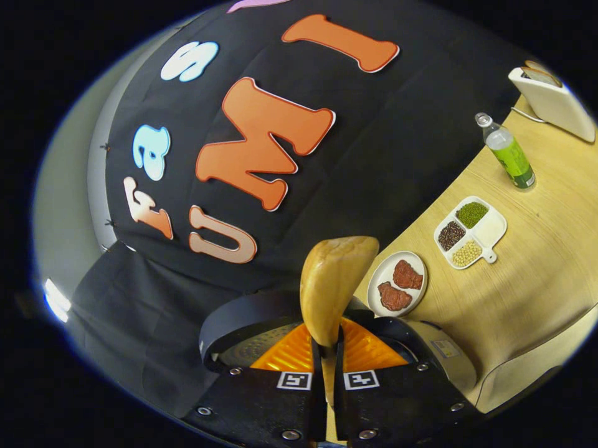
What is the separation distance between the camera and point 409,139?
0.430m

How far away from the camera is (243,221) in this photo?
0.699 meters

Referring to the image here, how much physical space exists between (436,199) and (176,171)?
2.884 feet

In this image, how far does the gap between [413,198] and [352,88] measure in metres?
0.413

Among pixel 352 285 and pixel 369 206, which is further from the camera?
pixel 369 206

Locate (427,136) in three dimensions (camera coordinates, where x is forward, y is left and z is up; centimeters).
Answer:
(40.9, -33.7, 27.7)

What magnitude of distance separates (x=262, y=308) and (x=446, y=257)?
1.385 feet

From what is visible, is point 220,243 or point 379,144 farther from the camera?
point 220,243

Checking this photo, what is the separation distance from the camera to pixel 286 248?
756mm

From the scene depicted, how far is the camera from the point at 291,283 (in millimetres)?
918

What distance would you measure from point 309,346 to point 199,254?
92.7 centimetres

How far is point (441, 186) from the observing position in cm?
49.5

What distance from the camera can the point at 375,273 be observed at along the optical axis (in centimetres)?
57.0

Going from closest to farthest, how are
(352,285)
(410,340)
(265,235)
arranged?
(352,285), (410,340), (265,235)

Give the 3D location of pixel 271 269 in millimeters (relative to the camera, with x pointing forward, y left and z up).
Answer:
(865, 127, -227)

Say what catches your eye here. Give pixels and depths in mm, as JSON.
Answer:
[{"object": "wooden spoon", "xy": [332, 286], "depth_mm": 91}]

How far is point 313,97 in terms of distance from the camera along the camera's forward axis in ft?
1.338

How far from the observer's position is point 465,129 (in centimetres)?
35.1
